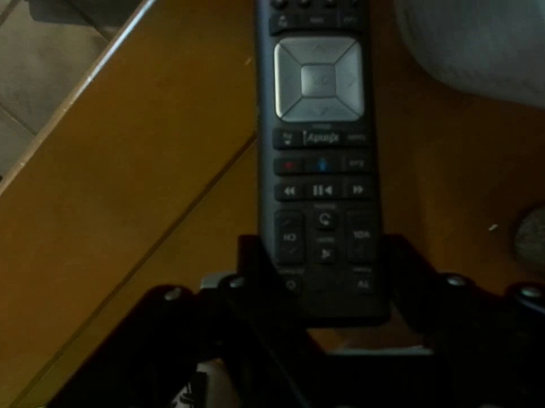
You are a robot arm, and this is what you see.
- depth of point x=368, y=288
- 15.7 centimetres
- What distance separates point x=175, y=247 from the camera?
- 23.6 centimetres
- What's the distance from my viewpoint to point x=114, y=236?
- 23.0 centimetres
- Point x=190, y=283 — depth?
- 24.4 centimetres
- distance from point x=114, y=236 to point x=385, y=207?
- 15.5 centimetres
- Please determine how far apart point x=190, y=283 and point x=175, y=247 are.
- 2.4 centimetres
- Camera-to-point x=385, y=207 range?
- 24.3 centimetres
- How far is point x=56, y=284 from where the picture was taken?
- 23.4 centimetres
